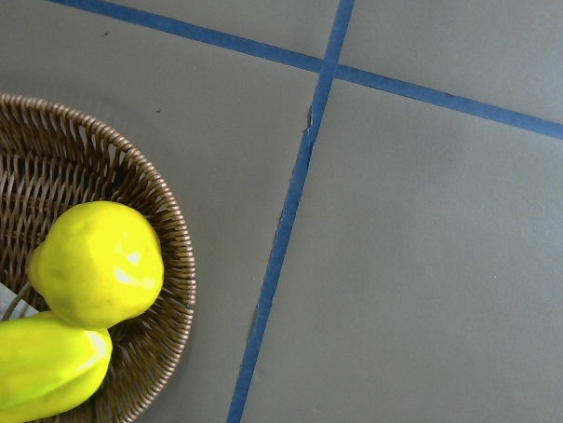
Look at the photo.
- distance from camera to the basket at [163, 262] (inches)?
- It's about 11.1 in away.
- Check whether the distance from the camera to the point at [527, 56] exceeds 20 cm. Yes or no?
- Yes.
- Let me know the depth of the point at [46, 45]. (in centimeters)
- That's 30.3 cm.
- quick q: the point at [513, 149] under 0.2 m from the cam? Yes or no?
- No.
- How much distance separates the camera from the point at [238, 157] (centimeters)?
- 30.9 cm.
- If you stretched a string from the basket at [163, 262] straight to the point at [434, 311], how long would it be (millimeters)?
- Estimated: 198 mm.
